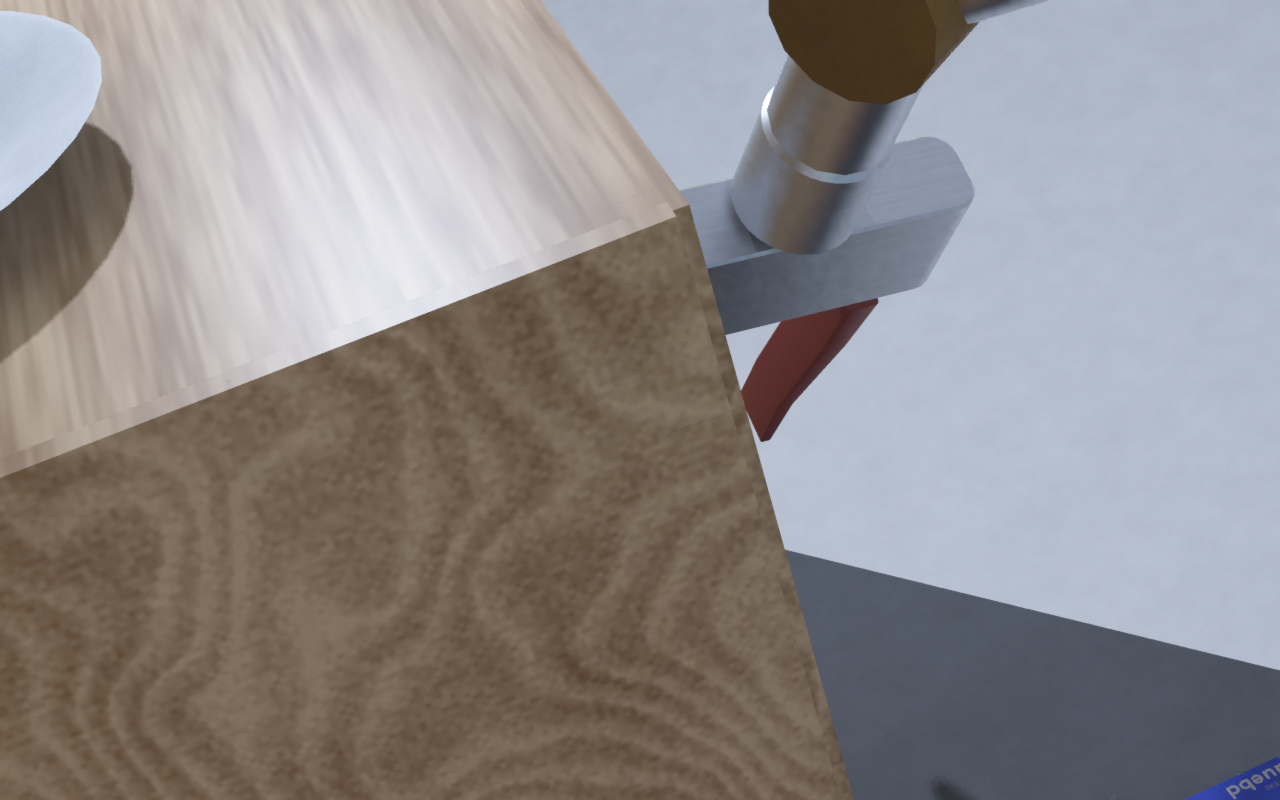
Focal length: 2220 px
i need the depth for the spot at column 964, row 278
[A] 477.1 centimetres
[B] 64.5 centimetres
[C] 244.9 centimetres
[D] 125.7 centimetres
C
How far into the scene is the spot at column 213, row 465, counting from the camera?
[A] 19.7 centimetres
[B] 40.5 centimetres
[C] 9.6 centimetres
B
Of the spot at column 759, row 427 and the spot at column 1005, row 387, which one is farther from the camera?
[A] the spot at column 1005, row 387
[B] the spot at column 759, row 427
A
